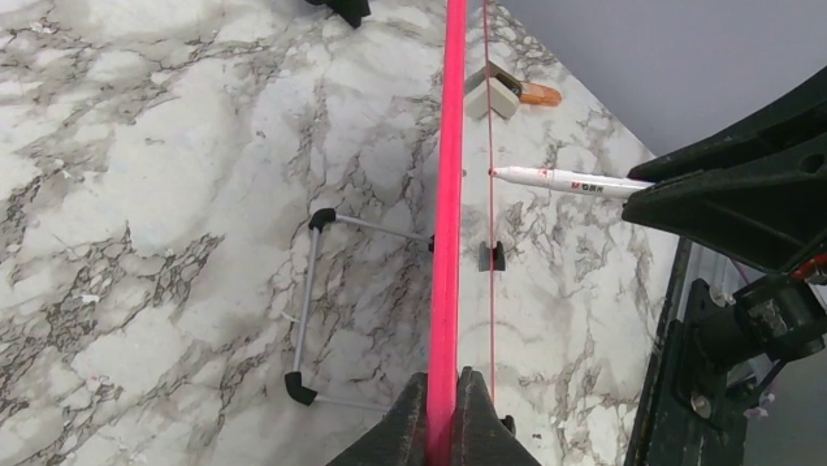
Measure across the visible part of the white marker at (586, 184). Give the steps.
Actual size: about 7.2 cm
Edge pixels: (490, 172), (641, 191)
Size in the image = sqrt((641 - 490)^2 + (191 - 172)^2) = 152 px
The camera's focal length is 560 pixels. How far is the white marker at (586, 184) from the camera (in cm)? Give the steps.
Depth = focal length * actual size / size in the image = 560 * 7.2 / 152 = 26.5 cm
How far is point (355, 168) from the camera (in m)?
0.482
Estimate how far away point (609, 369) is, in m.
0.553
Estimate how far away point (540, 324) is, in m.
0.526
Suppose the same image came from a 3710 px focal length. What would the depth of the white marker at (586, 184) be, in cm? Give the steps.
Depth = focal length * actual size / size in the image = 3710 * 7.2 / 152 = 175.7 cm
